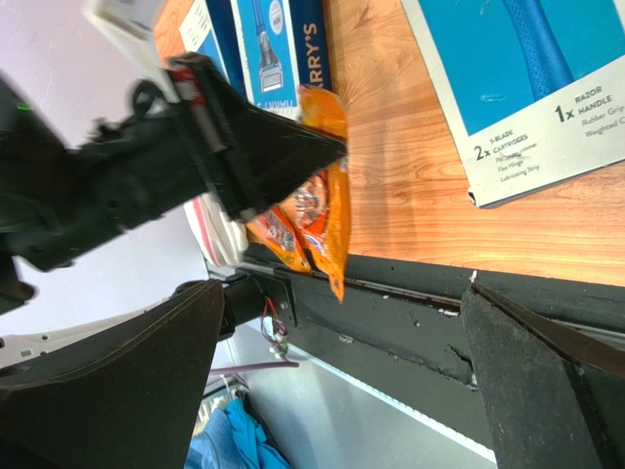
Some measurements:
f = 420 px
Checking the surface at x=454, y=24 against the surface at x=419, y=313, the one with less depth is the surface at x=454, y=24.
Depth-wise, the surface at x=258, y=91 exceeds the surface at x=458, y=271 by 10.2 centimeters.
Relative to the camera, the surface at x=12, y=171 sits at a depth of 18.1 centimeters.
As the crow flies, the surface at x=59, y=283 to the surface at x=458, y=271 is 78.1 centimeters.
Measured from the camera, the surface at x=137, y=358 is 9.2 centimeters away.
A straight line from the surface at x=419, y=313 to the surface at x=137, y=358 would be 31.2 centimeters long.
